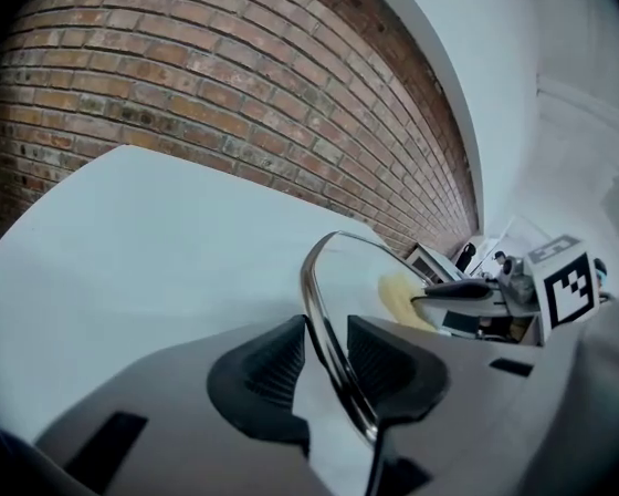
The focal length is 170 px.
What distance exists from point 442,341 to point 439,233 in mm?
1803

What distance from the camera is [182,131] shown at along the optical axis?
0.344 metres

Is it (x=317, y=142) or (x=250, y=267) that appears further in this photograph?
(x=317, y=142)

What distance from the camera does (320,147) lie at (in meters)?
0.508

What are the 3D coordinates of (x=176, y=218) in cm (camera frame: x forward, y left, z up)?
(19.0, 17.6, 3.5)

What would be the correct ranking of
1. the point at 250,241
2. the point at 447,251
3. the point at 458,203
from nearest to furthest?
1. the point at 250,241
2. the point at 458,203
3. the point at 447,251

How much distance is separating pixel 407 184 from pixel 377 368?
3.082 feet

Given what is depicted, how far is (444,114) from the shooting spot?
523 millimetres

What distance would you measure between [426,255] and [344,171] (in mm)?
1150

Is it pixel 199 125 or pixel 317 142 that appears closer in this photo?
pixel 199 125

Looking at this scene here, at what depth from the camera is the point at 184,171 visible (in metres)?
0.282

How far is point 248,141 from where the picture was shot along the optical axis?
0.426 m

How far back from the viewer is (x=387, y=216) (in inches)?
34.87

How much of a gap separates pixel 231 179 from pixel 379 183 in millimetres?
631

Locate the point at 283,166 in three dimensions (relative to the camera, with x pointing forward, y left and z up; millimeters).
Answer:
(515, 90, 267)

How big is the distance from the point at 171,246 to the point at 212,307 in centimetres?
8.6

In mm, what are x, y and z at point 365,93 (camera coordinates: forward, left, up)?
(410, -178, 519)

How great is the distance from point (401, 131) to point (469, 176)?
3.284 ft

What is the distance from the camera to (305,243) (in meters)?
0.317

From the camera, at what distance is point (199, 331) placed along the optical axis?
0.395 ft

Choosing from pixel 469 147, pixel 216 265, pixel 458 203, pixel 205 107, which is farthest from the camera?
pixel 458 203

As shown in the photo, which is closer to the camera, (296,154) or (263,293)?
(263,293)

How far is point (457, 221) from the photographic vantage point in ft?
4.601
